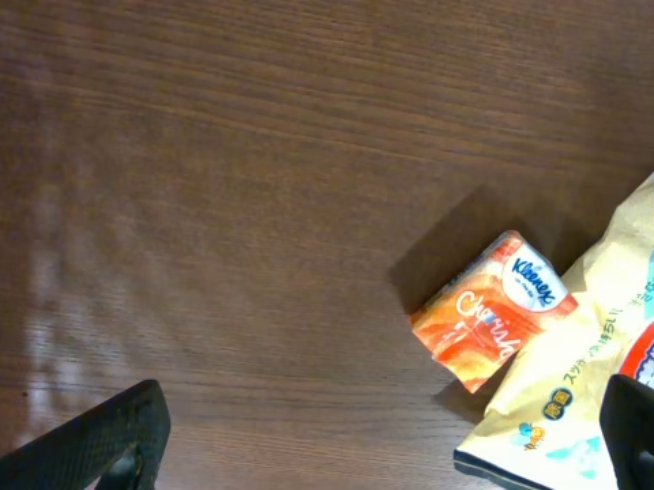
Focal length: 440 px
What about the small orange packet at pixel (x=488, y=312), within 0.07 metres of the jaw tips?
no

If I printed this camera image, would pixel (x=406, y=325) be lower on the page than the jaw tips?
no

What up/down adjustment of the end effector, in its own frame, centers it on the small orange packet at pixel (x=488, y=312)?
0.058 metres down

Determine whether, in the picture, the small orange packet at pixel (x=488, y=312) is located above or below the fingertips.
above

